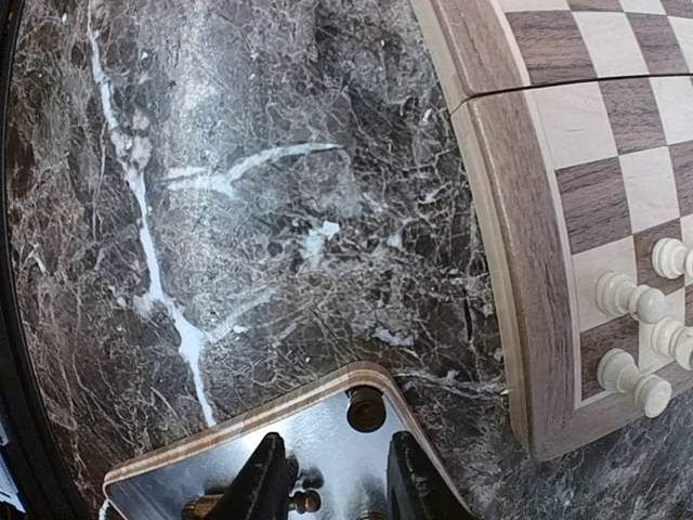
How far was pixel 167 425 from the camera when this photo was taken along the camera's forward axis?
15.4 centimetres

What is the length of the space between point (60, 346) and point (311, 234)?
0.476 ft

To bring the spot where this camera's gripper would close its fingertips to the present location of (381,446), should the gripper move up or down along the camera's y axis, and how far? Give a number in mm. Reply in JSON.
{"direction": "down", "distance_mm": 29}

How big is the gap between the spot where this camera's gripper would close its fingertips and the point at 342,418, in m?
0.056

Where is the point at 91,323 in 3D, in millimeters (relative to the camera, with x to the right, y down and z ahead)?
(-117, 30, 150)

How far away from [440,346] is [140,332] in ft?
0.425

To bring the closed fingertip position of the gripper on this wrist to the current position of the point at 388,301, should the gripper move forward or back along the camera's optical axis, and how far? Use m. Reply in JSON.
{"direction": "forward", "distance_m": 0.048}

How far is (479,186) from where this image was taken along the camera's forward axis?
122 mm

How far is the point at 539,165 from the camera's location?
0.353 ft

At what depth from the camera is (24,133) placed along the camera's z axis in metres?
0.140

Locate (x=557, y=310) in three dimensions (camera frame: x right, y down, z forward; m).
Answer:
(0.077, 0.017, 0.113)

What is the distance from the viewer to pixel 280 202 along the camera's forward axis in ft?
0.455

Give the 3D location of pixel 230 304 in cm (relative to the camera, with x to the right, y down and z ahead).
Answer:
(-4.3, 1.8, 14.5)

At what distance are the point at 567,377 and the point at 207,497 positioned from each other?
172 mm

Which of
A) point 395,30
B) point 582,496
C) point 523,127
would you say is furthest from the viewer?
point 582,496

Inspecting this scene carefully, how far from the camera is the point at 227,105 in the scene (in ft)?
0.443

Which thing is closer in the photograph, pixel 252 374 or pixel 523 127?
pixel 523 127

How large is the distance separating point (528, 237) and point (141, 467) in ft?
0.644

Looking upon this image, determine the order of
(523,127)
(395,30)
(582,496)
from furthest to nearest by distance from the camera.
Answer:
(582,496), (395,30), (523,127)

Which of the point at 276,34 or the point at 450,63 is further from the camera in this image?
the point at 276,34

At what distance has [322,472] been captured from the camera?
0.497 ft

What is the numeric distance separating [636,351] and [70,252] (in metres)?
0.253

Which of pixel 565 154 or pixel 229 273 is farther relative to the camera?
pixel 229 273

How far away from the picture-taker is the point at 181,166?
13.9 centimetres

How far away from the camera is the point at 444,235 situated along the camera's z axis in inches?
5.41

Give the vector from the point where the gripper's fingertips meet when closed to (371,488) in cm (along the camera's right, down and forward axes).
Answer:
(1.6, 5.5, 5.8)

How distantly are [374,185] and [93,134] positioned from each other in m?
0.129
